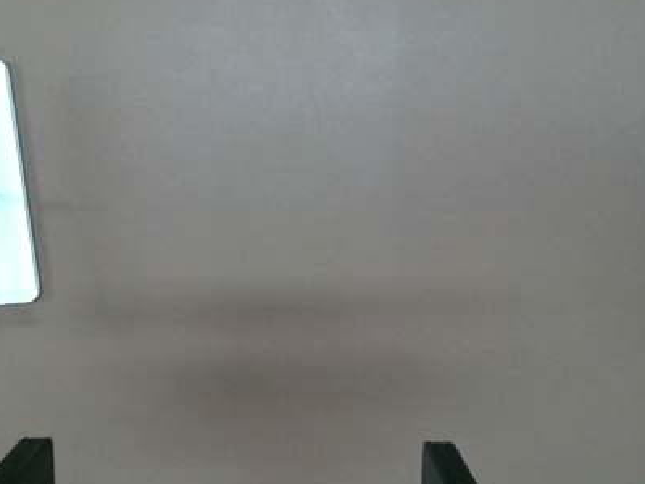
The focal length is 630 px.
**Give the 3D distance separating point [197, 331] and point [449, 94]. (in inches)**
13.5

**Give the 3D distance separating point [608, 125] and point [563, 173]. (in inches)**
2.5

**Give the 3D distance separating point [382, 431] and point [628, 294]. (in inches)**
11.1

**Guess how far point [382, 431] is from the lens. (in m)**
0.657

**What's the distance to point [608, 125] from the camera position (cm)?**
61.7

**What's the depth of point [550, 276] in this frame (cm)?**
63.9

